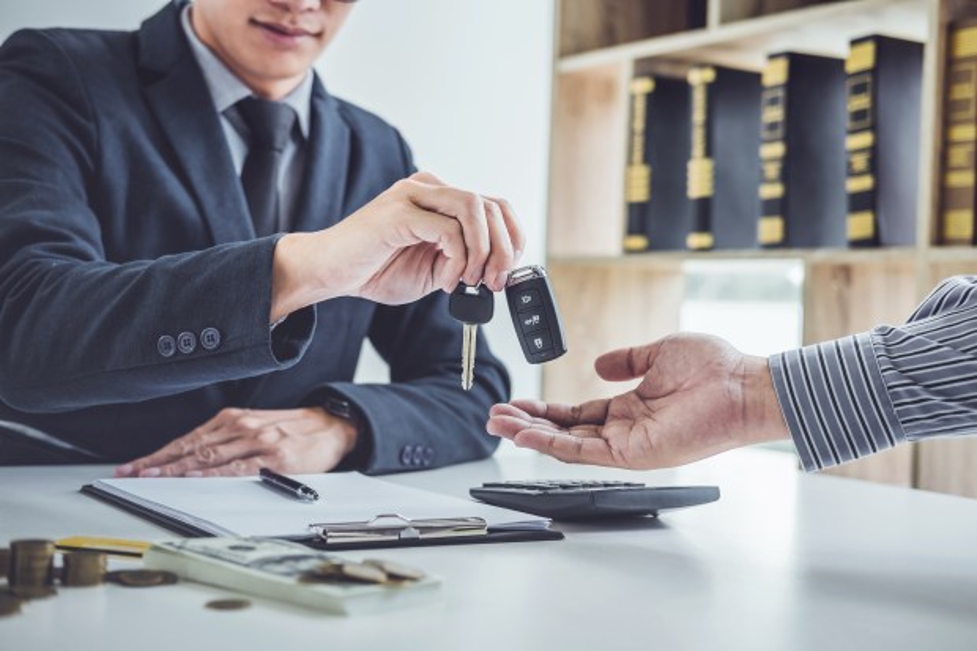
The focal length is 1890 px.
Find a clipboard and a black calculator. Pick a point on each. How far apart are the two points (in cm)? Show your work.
Clipboard: pixel (350, 530), depth ≈ 119.8 cm
Black calculator: pixel (591, 498), depth ≈ 131.0 cm
Offset in the image plane ≈ 15.9 cm
Depth offset = 131.0 − 119.8 = 11.2 cm
Total distance = √(offset in the image plane² + depth offset²) = √(15.9² + 11.2²) = 19.4 cm
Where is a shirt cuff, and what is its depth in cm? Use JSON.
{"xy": [835, 401], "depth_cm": 134.6}
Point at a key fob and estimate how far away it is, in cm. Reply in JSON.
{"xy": [534, 314], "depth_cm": 136.8}
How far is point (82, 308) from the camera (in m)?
1.478
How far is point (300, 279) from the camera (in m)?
1.396
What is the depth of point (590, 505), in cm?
131.2
